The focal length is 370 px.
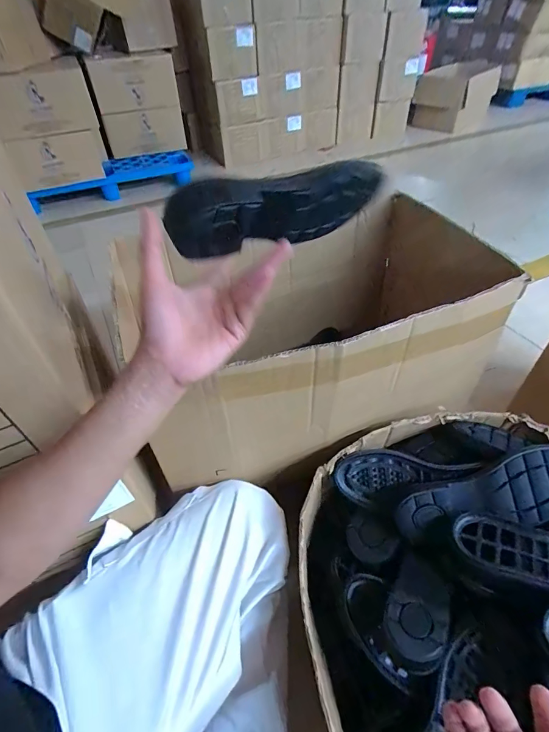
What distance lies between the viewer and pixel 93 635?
38.2 cm

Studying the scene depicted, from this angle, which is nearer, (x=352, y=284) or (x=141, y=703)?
(x=141, y=703)

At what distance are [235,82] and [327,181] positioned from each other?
6.682 feet

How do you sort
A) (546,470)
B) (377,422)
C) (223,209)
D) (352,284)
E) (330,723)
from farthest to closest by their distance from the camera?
(352,284)
(377,422)
(546,470)
(330,723)
(223,209)

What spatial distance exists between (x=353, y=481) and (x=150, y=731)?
0.36 meters

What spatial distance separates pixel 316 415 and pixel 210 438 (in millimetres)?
154

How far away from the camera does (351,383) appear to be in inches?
20.50

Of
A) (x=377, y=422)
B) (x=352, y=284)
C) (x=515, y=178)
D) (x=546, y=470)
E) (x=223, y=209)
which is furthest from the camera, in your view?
(x=515, y=178)

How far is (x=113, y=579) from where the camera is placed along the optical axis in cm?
44.0

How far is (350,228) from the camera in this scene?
0.76 metres

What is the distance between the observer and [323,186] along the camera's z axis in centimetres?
36.9

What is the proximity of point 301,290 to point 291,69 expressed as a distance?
5.349ft

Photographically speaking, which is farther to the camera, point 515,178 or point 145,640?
point 515,178

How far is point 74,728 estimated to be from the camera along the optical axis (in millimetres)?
324

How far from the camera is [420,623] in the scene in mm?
449

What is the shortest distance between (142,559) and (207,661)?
132mm

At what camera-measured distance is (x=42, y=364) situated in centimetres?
31.1

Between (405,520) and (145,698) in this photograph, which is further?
(405,520)

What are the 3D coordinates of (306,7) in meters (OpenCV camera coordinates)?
(0.142, -1.589, 1.664)

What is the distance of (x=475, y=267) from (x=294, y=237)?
62.9cm

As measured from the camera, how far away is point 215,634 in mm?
436

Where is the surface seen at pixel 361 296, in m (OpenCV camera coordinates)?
(0.214, -0.172, 0.926)

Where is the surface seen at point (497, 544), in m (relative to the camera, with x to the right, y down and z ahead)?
(0.267, 0.213, 0.449)
